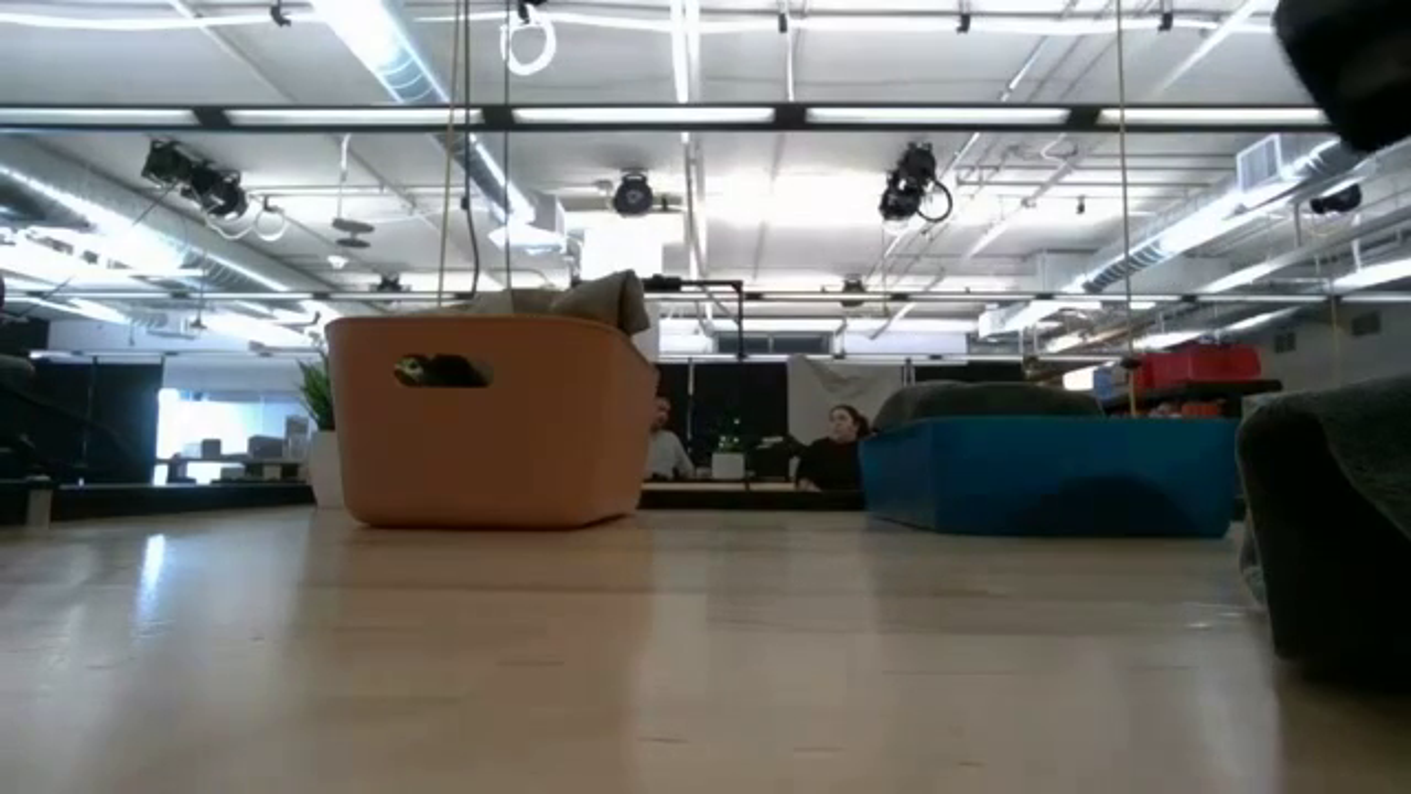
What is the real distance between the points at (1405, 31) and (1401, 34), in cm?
0.1
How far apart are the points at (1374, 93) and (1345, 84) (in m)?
0.029
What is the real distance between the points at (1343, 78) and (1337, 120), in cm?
1.5
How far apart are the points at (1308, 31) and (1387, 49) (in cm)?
2.6
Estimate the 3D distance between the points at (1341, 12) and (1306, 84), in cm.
2.0
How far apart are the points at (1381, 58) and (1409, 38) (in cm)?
0.6
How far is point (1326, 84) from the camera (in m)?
0.178
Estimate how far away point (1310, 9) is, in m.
0.162
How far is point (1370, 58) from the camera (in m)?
0.177
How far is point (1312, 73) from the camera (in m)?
0.176
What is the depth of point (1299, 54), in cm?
17.2
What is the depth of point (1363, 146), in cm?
19.3
